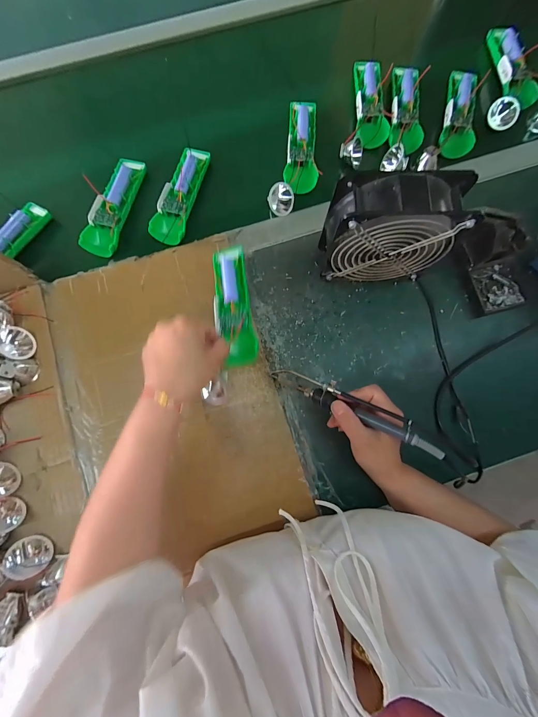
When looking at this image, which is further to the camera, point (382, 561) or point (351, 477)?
point (351, 477)

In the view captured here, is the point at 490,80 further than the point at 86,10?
No

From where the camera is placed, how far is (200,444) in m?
0.385

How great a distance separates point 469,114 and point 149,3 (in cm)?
69.2

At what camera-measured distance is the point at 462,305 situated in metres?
0.418

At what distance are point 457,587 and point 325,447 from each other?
191mm

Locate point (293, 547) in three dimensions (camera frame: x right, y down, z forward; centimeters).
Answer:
(2.3, 18.0, 28.3)

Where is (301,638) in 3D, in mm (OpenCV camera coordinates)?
(22, 191, 202)

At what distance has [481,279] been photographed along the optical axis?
0.410m

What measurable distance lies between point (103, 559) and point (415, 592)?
24.2 cm

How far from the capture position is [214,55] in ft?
2.044

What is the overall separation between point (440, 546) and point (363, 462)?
10.0 centimetres

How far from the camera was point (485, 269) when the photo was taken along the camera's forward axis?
411 millimetres

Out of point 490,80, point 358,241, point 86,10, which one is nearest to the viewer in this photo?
point 358,241

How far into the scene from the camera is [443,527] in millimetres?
276

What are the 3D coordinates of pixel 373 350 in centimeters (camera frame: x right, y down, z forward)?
(14.6, -1.1, 41.5)

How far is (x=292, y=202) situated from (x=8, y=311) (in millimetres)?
411

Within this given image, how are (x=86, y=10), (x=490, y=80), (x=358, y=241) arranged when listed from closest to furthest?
1. (x=358, y=241)
2. (x=490, y=80)
3. (x=86, y=10)

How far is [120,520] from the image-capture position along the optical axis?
0.820ft

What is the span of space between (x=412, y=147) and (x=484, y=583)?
52.1cm

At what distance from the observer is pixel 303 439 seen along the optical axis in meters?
0.393

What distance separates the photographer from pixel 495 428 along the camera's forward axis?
0.633 meters

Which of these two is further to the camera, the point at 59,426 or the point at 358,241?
the point at 59,426
